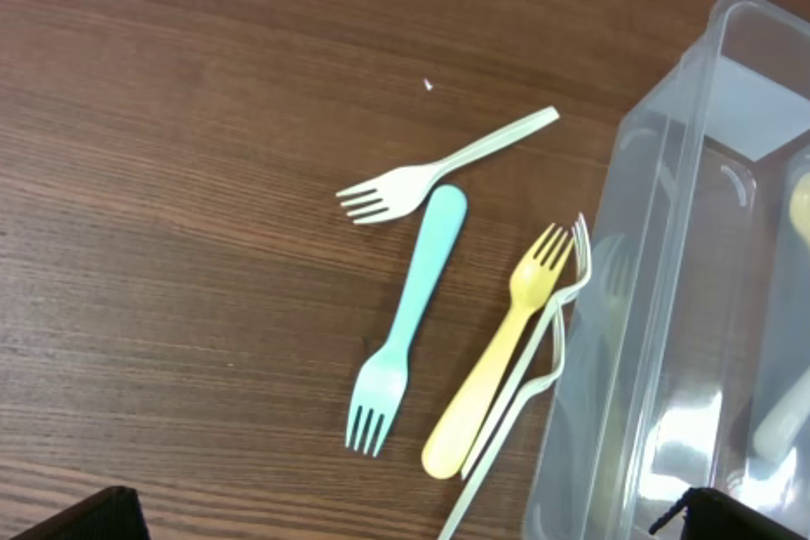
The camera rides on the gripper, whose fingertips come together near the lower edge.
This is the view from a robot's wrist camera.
Query: What forward distance along the tool axis separates the fingertips from the white fork near (389, 194)?
[A] 18.0 in
[B] 9.7 in
[C] 33.3 in
[D] 5.2 in
Result: B
Query: What forward distance along the tool axis separates the fingertips from the blue fork near (382, 380)?
[A] 12.1 in
[B] 7.0 in
Result: B
Query: The blue fork near (382, 380) - right of the hand or not?
[A] Yes
[B] No
Result: B
Query: Which way is the white fork near (389, 194) from the gripper, left or right?
[A] left
[B] right
Result: A
